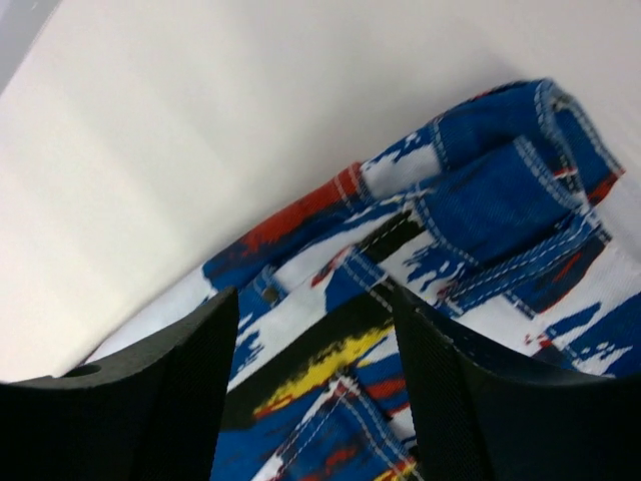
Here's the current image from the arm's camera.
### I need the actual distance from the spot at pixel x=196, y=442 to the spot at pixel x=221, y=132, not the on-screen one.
13.3 cm

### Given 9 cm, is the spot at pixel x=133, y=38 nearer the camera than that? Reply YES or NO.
NO

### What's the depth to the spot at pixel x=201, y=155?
18.7 cm

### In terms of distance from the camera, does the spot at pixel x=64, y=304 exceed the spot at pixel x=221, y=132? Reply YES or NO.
YES

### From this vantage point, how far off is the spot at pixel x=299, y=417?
18.2 cm

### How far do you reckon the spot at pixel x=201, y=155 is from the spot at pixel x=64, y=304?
13.0 cm

